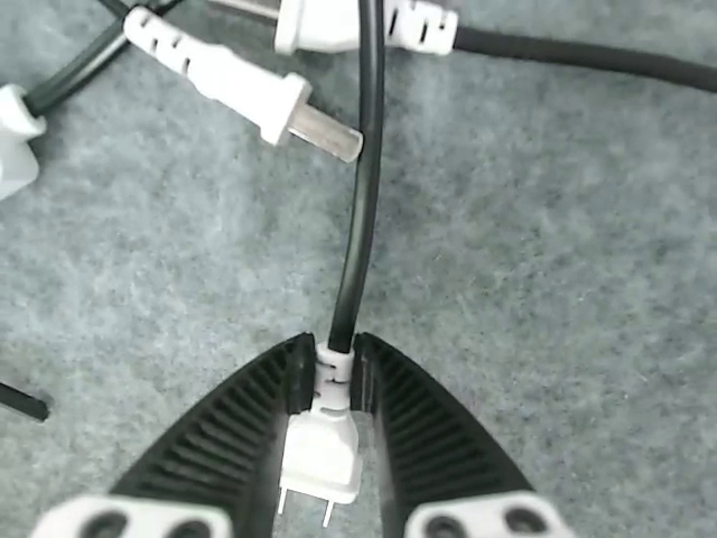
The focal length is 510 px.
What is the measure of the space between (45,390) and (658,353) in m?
0.175

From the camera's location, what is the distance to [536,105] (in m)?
0.125

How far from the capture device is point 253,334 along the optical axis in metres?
0.142

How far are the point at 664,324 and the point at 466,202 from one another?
0.212 ft

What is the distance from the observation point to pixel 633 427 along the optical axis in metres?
0.147

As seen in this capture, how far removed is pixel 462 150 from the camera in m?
0.128

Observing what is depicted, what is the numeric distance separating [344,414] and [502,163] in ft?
0.244

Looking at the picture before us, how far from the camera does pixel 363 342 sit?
12.3 cm

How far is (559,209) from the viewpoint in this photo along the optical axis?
0.430 ft

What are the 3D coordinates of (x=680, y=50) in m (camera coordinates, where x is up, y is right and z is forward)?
(0.051, 0.078, 0.121)

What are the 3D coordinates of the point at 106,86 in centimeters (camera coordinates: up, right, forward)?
(4.4, -6.1, 12.7)

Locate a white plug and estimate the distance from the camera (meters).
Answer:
[322,442], 0.128 meters

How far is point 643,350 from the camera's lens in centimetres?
14.1

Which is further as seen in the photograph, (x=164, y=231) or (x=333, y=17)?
(x=164, y=231)

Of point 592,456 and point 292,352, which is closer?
point 292,352

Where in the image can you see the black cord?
(361, 201)

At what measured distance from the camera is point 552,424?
14.7 cm

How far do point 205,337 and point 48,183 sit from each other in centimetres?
5.7
